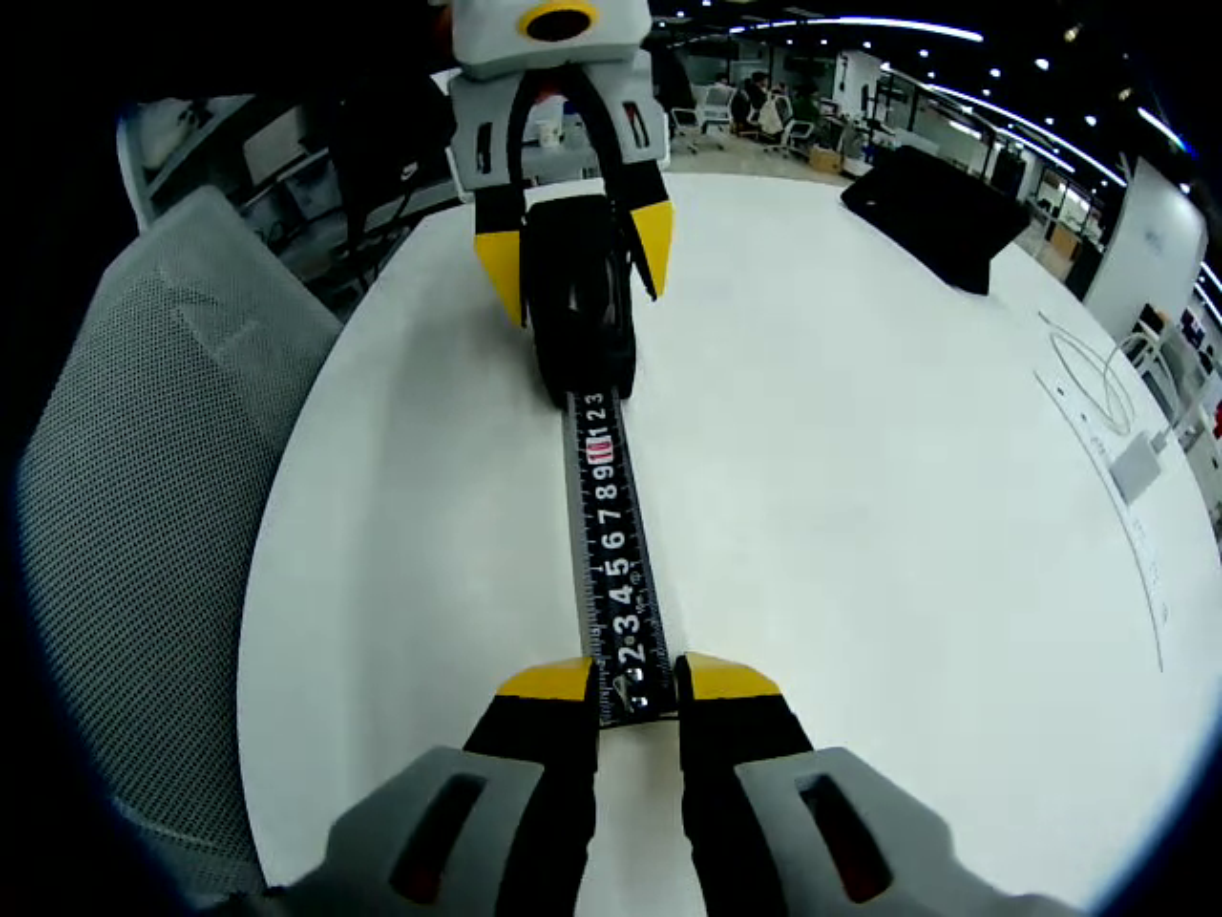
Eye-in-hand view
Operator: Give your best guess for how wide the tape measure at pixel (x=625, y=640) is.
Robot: Around 2.4 cm across.
